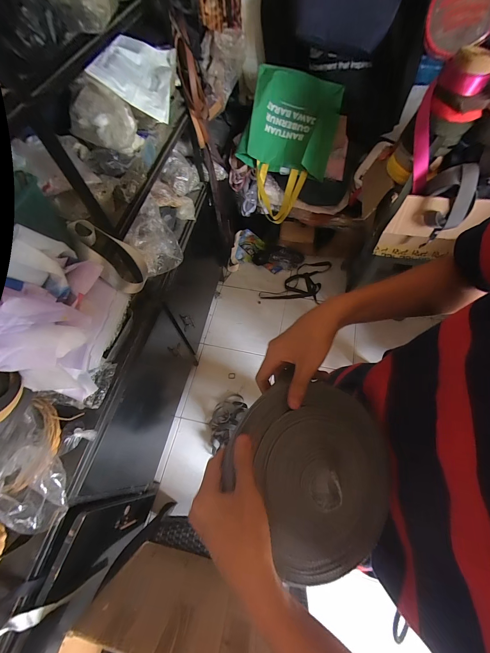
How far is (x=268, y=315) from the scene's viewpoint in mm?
1553

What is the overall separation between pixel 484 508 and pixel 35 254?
0.63 meters

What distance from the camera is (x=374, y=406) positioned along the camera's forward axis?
1.066ft

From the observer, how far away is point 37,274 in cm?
47.0

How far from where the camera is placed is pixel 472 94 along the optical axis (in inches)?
27.62

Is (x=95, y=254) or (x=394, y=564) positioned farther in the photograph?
(x=95, y=254)

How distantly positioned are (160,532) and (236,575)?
2.631ft

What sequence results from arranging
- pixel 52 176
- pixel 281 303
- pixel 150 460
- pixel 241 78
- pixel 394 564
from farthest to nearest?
pixel 281 303, pixel 150 460, pixel 241 78, pixel 52 176, pixel 394 564

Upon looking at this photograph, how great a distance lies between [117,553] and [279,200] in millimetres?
1510

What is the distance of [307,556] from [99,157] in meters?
0.80

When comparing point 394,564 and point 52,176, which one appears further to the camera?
point 52,176

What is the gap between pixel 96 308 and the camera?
1.847 feet

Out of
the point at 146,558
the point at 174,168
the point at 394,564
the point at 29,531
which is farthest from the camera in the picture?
the point at 174,168

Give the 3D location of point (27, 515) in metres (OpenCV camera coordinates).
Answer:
(-0.357, 0.311, 0.444)

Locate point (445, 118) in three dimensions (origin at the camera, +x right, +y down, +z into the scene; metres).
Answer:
(0.557, -0.580, 0.752)

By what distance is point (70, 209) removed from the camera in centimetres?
55.7

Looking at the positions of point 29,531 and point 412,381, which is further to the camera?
point 29,531

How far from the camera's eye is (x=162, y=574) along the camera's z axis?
0.71 m

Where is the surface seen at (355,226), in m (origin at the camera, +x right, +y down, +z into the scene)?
(0.581, -0.526, 1.420)

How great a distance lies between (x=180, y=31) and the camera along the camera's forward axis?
0.69 metres

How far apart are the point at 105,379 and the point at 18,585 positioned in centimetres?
42.3

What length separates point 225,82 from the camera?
90.7 centimetres

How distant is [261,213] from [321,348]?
4.011 feet
